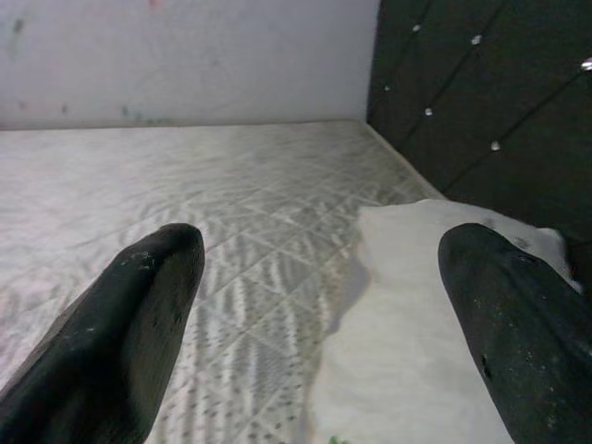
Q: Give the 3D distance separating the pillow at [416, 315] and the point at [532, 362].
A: They're about 33.5 cm apart.
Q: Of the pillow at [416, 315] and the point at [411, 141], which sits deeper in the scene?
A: That would be the point at [411, 141].
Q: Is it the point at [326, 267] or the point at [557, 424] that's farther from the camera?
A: I think the point at [326, 267].
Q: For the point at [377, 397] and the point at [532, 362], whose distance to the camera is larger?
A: The point at [377, 397], it's more distant.
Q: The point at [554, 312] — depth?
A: Roughly 6.3 cm.
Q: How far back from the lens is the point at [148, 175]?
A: The camera is 94.2 cm from the point at [148, 175].
